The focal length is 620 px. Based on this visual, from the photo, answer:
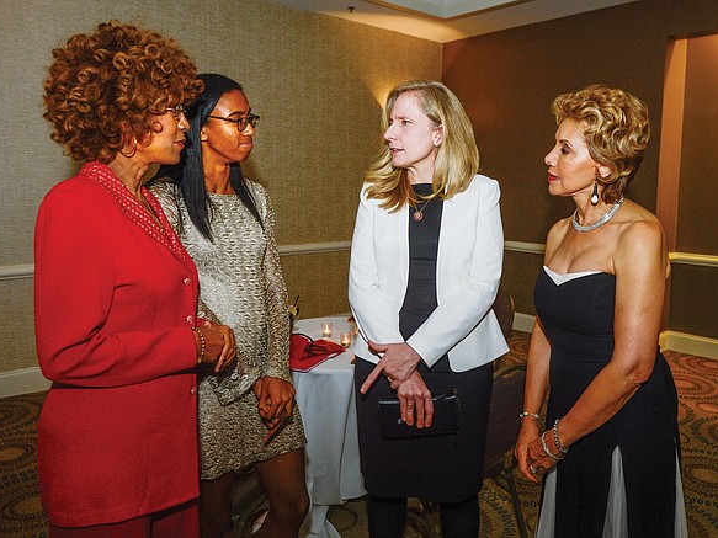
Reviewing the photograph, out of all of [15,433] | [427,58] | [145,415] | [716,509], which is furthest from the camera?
[427,58]

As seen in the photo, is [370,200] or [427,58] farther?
[427,58]

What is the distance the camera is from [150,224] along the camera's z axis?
157cm

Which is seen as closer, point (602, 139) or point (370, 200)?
point (602, 139)

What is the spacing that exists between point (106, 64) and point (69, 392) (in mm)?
772

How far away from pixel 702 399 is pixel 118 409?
4484mm

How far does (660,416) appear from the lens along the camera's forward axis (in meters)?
1.72

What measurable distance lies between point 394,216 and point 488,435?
901 millimetres

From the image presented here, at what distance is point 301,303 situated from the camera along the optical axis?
620cm

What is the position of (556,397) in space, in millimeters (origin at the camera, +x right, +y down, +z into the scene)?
(593, 385, 1873)

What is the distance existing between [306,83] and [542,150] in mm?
2473

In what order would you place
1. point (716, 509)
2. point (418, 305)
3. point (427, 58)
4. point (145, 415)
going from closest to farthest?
1. point (145, 415)
2. point (418, 305)
3. point (716, 509)
4. point (427, 58)

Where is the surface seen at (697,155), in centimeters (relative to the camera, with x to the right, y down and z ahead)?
(306, -102, 561)

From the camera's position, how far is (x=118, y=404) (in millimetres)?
1481

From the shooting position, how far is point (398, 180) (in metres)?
2.15

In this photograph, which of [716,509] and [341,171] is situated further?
[341,171]

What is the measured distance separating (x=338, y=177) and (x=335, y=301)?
127 cm

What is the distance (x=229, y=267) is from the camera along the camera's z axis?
198 cm

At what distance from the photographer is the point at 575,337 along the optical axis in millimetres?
1782

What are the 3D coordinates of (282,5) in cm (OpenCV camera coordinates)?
(-70, -240, 570)

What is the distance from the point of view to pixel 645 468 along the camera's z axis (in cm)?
171

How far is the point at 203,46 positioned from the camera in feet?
17.1

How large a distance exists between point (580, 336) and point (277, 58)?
4684 millimetres
